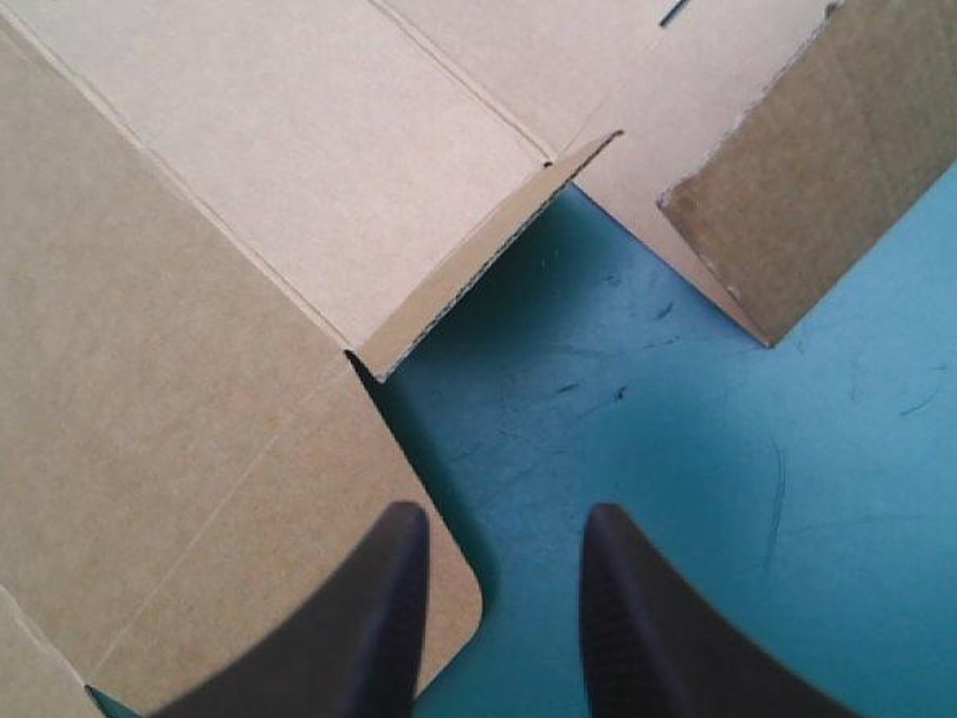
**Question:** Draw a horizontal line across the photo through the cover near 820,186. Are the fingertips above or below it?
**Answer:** below

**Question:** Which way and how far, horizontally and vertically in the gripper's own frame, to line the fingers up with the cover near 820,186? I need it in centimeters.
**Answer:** 9.0 centimeters right, then 3.6 centimeters up

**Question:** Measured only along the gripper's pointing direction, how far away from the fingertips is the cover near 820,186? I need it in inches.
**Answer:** roughly 4.9 inches

